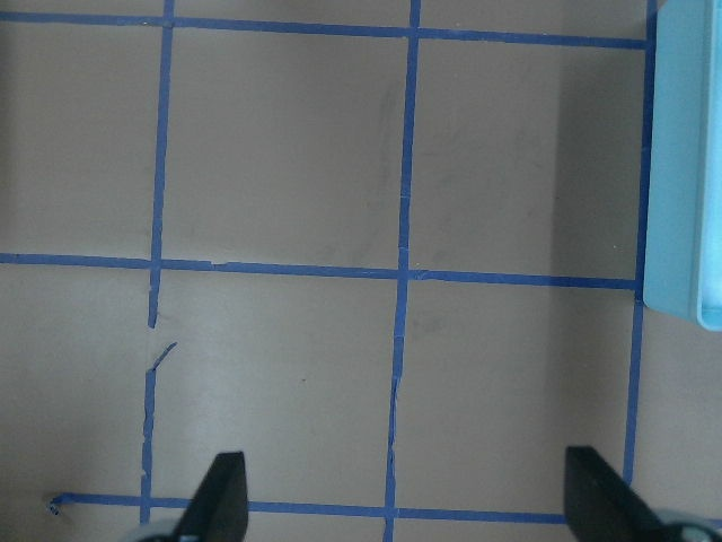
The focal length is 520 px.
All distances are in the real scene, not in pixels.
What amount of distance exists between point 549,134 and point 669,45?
0.433 feet

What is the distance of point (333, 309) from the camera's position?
52.6 centimetres

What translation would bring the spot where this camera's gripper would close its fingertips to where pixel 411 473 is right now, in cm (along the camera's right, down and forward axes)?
(3.7, 14.7, 37.0)

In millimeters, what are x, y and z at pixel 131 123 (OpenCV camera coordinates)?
(-230, -146, 520)

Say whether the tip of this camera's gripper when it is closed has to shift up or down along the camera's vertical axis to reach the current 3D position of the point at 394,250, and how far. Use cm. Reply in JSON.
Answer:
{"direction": "up", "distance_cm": 7.9}

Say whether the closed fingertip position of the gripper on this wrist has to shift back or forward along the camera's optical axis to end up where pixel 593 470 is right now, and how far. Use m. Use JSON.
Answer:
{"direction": "back", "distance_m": 0.031}

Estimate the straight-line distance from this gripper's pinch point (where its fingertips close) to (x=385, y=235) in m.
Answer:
0.377

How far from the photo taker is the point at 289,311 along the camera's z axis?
526 mm

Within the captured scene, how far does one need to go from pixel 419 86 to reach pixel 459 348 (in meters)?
0.265

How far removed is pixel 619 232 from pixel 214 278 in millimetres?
408

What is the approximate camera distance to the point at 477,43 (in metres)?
0.521

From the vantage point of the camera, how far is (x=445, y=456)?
20.86 inches

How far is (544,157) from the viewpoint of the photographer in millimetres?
524

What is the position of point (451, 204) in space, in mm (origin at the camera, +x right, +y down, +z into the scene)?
(88, -66, 525)

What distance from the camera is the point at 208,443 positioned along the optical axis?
0.528 meters

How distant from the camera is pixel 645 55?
0.523 metres

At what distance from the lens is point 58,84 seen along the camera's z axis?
51.8cm

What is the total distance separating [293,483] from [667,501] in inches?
15.00

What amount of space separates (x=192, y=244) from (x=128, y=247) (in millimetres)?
64

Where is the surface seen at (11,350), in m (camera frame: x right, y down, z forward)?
(-0.353, 0.080, 0.524)

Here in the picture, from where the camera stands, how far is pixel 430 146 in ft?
1.717

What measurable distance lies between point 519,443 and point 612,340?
13.9 centimetres
